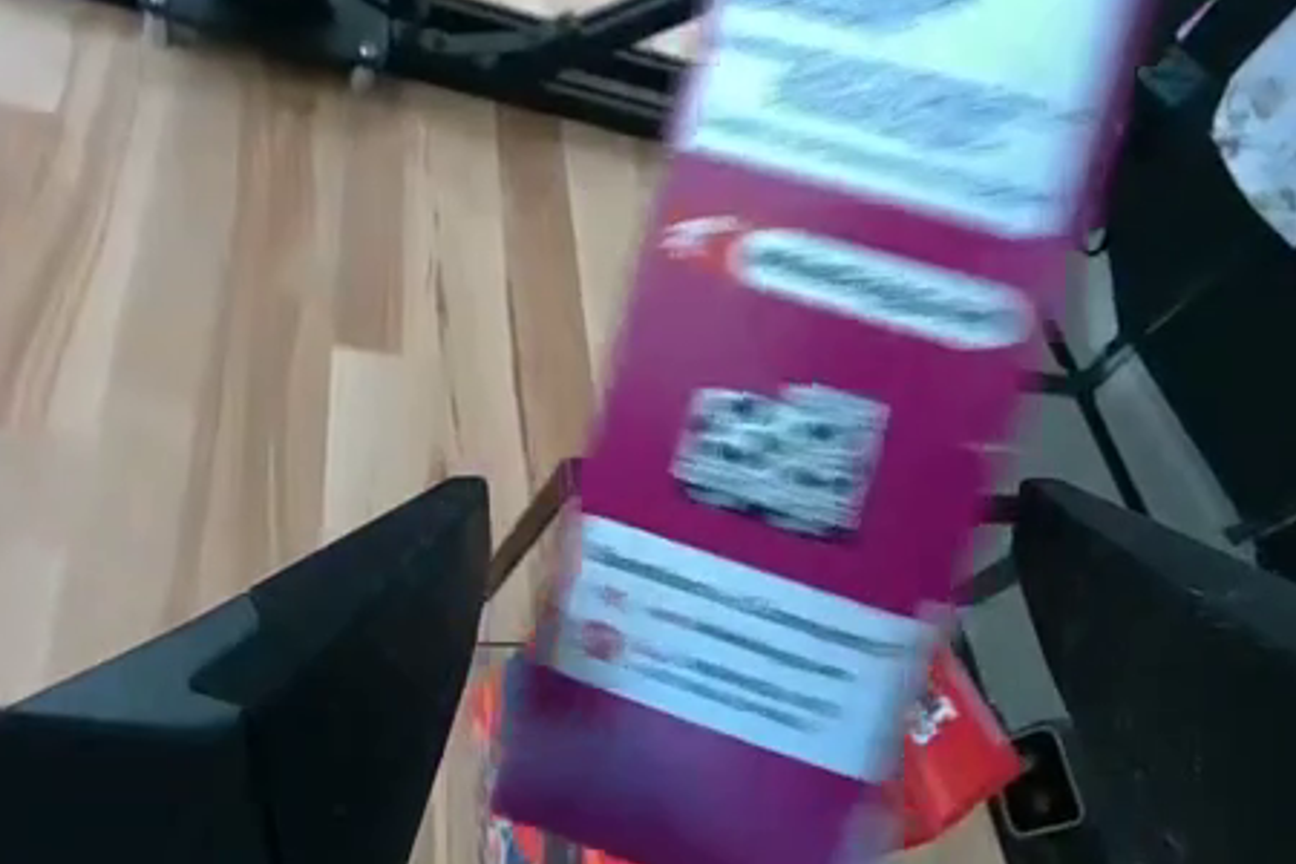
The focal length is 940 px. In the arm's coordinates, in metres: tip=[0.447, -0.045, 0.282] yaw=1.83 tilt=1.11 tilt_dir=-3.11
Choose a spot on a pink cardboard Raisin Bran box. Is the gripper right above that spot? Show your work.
Pink cardboard Raisin Bran box: pixel (894, 136)
Going straight down, the gripper lands at: (765, 525)
Offset right in the image ≈ -0.009 m (measured parallel to the ground, though from here the point appears right of the landing spot)
Offset up in the image ≈ 0.015 m
Image right, in the arm's axes = (cos(yaw), sin(yaw)) = (cos(1.83), sin(1.83)) = (-0.256, 0.967)
Image up, in the arm's axes = (-sin(yaw), cos(yaw)) = (-0.967, -0.256)
Move = offset right * image right + offset up * image up = -0.009 * (-0.256, 0.967) + 0.015 * (-0.967, -0.256) = (-0.012, -0.013) m
New position = tip + move = (0.447, -0.045) + (-0.012, -0.013) = (0.435, -0.058) m
Length of the move = sqrt((-0.012)^2 + (-0.013)^2) = 0.018 m
Lined up (within 0.02 m)? 0.018 < 0.02, so yes
